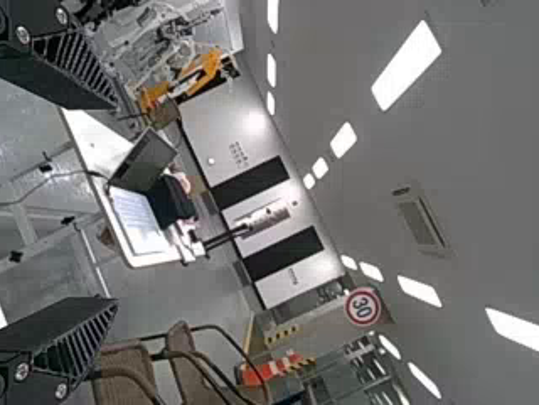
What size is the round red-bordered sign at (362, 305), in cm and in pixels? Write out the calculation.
Physical size ≈ 47.2 cm
Endpoints: (362, 287), (362, 324)
Size in the image = 324 - 287 = 37 px
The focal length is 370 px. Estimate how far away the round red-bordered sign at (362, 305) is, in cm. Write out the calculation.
Depth = focal length * physical size / size in the image = 370 * 47.2 / 37 = 472.0 cm
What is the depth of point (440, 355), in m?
5.673
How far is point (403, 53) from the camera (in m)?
2.863
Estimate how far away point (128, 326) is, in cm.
250.6
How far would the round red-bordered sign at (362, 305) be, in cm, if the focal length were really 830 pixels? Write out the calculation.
Depth = focal length * physical size / size in the image = 830 * 47.2 / 37 = 1058.8 cm
